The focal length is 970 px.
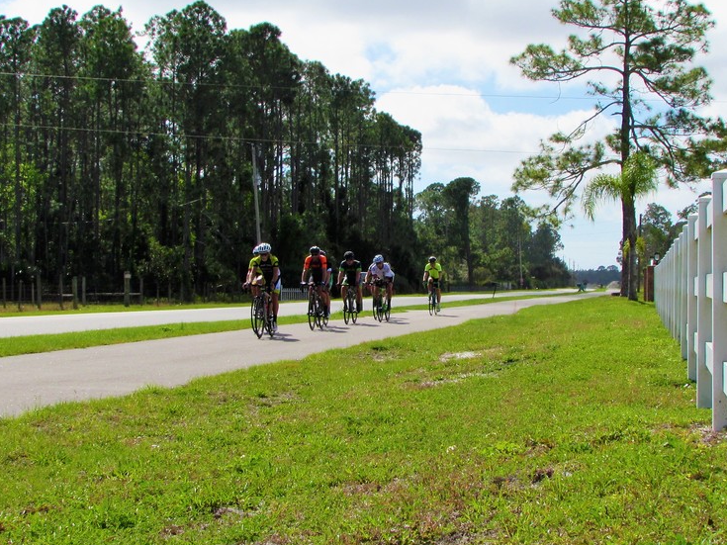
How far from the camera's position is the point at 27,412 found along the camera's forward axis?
8.36m

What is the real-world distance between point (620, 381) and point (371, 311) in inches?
870

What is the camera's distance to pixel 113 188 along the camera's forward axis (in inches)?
2715

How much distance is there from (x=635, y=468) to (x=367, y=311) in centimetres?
2644

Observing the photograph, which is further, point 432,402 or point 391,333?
point 391,333

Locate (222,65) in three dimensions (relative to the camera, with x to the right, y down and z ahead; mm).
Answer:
(-8913, -13038, 60887)

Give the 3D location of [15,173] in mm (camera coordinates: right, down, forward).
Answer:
(-23425, -6670, 65498)

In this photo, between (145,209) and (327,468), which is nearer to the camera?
(327,468)

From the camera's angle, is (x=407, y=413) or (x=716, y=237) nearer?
(x=716, y=237)

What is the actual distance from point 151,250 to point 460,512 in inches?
2298

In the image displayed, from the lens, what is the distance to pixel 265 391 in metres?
9.92

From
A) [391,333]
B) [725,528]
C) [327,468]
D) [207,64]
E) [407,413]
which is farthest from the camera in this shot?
[207,64]

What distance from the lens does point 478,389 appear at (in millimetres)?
9628

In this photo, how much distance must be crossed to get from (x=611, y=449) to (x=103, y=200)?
6662 cm

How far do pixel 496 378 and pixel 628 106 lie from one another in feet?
111

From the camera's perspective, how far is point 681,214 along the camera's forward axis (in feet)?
60.8

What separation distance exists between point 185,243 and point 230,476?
56.1 metres

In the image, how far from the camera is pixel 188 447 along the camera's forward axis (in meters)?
7.02

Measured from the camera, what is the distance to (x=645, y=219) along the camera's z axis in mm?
44071

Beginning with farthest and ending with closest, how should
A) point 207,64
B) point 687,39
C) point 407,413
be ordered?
point 207,64 → point 687,39 → point 407,413

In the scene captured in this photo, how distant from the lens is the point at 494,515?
4.75 metres

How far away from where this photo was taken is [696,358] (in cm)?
782

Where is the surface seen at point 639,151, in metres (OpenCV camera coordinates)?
(11.13, -4.87, 38.72)
